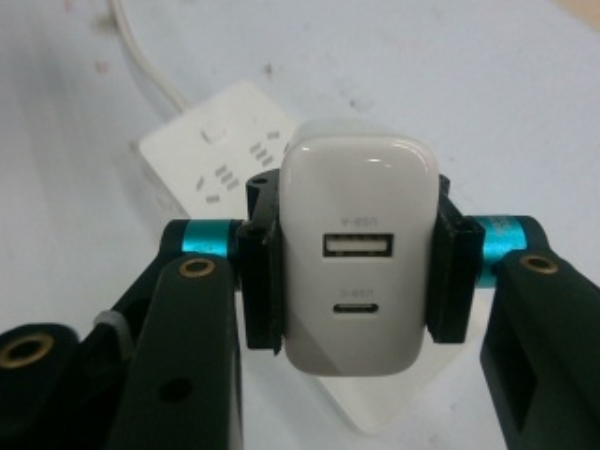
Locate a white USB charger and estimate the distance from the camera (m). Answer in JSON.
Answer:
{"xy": [357, 248], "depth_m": 0.091}

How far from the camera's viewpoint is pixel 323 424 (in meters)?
0.203

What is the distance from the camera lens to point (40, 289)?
0.815 ft

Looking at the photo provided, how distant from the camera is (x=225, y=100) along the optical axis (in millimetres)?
270

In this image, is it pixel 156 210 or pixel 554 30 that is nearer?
pixel 156 210

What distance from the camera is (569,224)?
0.800ft

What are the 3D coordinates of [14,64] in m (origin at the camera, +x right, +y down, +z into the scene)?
(-0.239, -0.135, 0.345)

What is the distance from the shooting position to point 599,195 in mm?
251

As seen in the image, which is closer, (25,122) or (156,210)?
(156,210)

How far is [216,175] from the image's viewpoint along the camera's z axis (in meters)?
0.242

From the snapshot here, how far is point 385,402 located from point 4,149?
31.4cm

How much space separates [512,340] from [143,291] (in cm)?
7.0

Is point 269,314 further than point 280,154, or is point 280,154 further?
point 280,154

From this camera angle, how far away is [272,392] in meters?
0.212

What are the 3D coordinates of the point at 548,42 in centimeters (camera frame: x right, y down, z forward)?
(19.9, -14.6, 31.8)

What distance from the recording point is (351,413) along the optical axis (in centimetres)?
17.9

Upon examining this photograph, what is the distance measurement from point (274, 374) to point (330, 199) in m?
0.154

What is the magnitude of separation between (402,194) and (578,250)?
20.7cm
